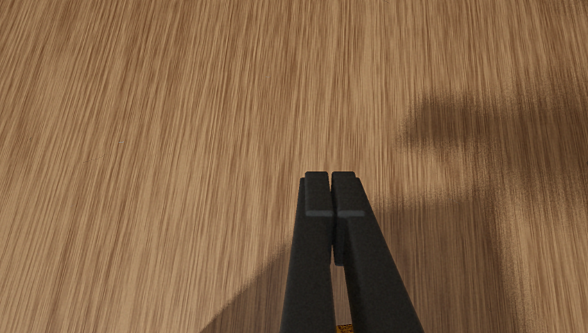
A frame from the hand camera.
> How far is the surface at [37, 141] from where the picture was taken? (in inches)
Roughly 8.0 in
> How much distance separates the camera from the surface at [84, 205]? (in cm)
Roughly 18.9 cm
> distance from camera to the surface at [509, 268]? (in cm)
Roughly 16.6 cm
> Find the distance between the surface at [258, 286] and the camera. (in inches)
Roughly 6.7 in
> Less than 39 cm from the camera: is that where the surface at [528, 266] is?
Yes
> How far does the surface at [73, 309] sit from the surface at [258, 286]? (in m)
Roughly 0.089 m
